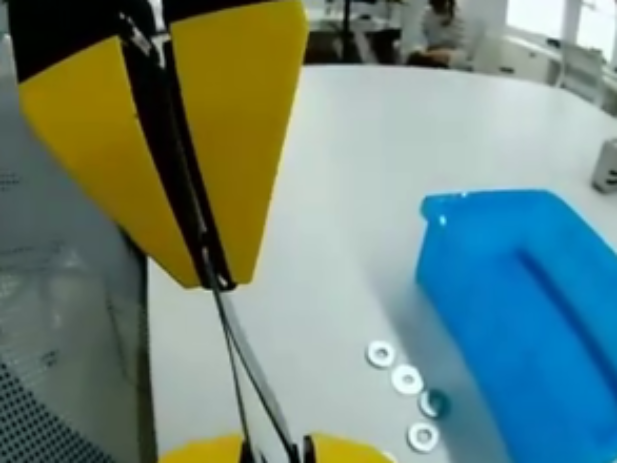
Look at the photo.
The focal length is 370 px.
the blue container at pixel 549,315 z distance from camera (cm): 19.8
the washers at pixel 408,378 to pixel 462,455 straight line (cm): 4.9
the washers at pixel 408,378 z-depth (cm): 16.8
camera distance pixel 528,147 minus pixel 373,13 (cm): -152.2
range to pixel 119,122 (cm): 4.9
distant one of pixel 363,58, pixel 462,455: pixel 363,58
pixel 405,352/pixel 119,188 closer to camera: pixel 119,188
